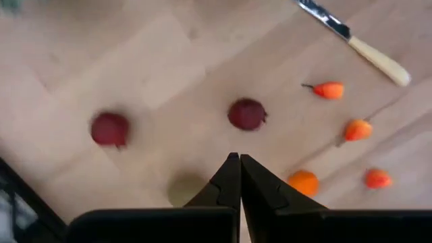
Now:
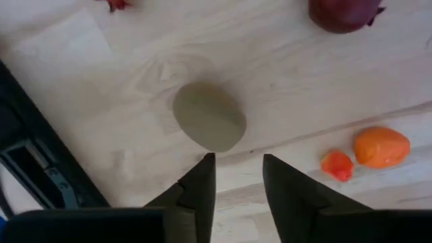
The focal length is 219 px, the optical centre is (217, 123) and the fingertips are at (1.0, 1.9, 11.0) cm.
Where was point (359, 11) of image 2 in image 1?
[251, 121]
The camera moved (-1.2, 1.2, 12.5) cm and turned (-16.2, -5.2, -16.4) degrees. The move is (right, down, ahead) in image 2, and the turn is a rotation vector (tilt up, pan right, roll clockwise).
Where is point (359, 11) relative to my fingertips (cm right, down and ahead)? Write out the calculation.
In image 1: (251, 121)
Lens distortion: small
With the camera's turn undone = (251, 121) rotated by (16.2, 5.2, 16.4) degrees = (282, 71)
Shift in x = 282 − 359 = -77 px
Pixels from centre = 282 − 217 = 65 px
Depth = (focal length × move right − pixels from centre × move ahead) / shift = (219 × (-1.2) − 65 × 12.5) / (-77) = (-262.8 − 812.5) / (-77) = -1075.3 / (-77) = 14.0 cm
Right of the camera ≈ 9.2 cm
Down from the camera ≈ -7.3 cm
From the fingertips = (right, down, depth) − fingertips = (9.2, -7.3, 14.0) − (1.0, 1.9, 11.0) = (8.2, -9.2, 3.0) cm
Would closing now pinch that exact spot? no
